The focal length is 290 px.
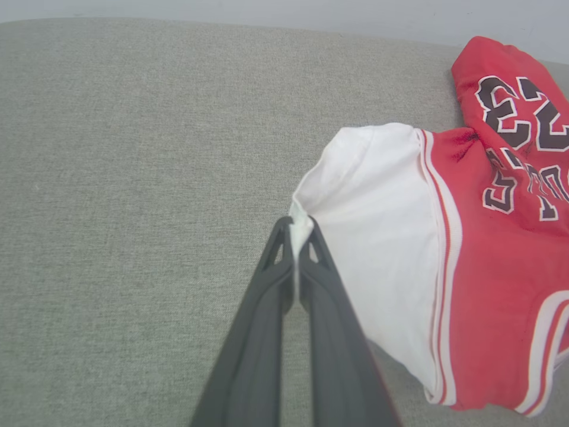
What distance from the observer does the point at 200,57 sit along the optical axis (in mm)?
305

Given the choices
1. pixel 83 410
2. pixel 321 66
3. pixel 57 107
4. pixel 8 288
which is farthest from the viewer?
pixel 321 66

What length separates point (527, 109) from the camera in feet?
0.80

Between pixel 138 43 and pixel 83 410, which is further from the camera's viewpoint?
pixel 138 43

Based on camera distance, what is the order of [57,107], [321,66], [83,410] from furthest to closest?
[321,66] > [57,107] > [83,410]

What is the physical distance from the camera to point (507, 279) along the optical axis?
7.36 inches

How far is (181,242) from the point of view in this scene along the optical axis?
0.649 ft

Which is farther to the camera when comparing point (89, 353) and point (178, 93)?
point (178, 93)

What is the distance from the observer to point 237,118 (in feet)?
0.84

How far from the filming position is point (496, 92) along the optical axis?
25.5 cm

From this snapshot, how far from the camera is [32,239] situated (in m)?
0.20

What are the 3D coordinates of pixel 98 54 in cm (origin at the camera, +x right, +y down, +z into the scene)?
(-19.1, -16.3, 29.9)

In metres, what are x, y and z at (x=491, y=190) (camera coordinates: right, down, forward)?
(0.171, -0.019, 0.224)

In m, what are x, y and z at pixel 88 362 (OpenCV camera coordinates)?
(-0.108, 0.082, 0.166)

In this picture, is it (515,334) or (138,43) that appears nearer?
(515,334)

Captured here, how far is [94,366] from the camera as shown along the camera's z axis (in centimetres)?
16.5

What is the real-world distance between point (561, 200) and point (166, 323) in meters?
0.31

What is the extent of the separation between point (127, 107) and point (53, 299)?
6.43 inches

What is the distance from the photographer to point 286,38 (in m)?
0.34

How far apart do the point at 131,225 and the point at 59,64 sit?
0.21 m

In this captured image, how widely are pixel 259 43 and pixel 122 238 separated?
26.2 centimetres

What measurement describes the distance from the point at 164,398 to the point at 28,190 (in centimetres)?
17.3

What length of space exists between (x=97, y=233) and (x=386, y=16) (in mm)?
591
